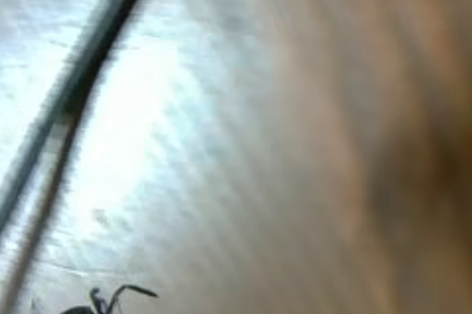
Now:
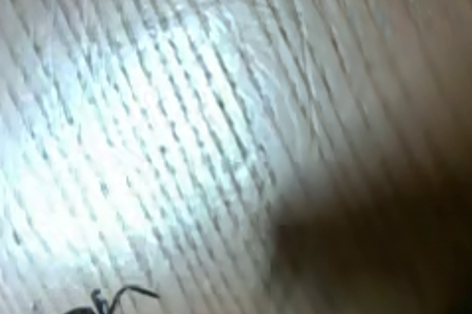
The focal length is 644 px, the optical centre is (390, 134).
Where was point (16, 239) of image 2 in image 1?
out of view
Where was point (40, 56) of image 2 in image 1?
out of view
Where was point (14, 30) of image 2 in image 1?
out of view
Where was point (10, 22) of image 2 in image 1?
out of view
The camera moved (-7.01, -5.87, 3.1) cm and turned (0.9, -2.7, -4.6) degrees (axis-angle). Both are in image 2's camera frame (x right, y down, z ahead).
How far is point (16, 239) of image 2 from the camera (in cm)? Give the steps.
Match in image 1: out of view, so can't triangulate
Depth ≈ 13.2 cm
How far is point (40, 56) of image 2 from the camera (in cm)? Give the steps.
Match in image 1: out of view, so can't triangulate
Depth ≈ 12.2 cm
